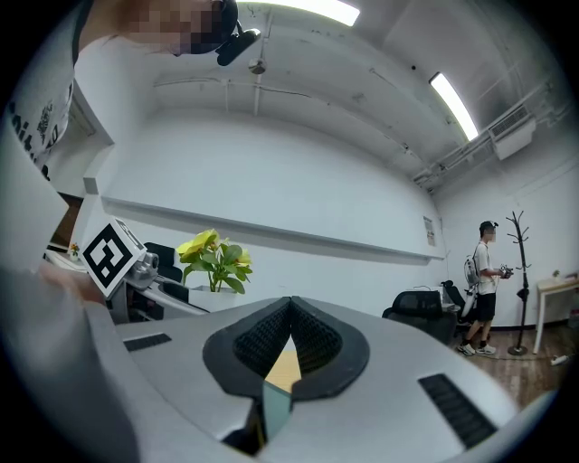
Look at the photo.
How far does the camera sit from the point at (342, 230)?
1.38 m.
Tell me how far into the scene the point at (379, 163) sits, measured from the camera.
1.98 m.
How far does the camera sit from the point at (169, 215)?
1.09 m.
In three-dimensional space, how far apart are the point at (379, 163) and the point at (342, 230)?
1.62 m.
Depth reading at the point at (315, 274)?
1.32 m.
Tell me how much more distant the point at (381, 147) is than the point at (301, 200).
0.49 m.
